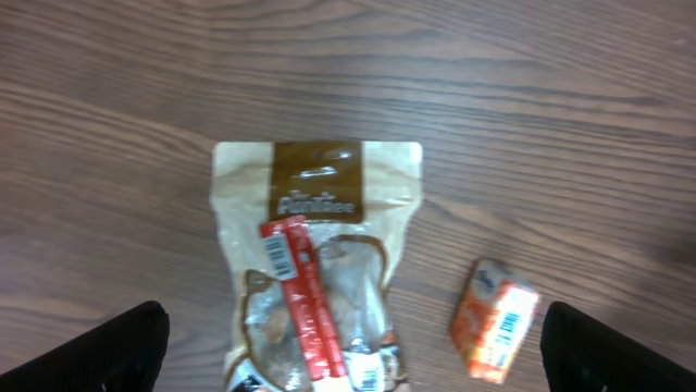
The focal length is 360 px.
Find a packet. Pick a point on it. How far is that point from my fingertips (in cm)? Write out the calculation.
Where the fingertips would meet: pixel (345, 321), depth ~ 9.5 cm
Packet: pixel (496, 311), depth ~ 24.4 cm
Forward = object depth - fingertip depth = 24.4 - 9.5 = 14.9 cm
Right of the fingertips ~ 10.3 cm
Down from the fingertips ~ 4.6 cm
Straight-line distance = sqrt(forward**2 + right**2 + down**2) = sqrt(14.9**2 + 10.3**2 + 4.6**2) = 18.7 cm
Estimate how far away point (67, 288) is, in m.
0.283
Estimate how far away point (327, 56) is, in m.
0.262
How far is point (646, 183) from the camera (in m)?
0.284
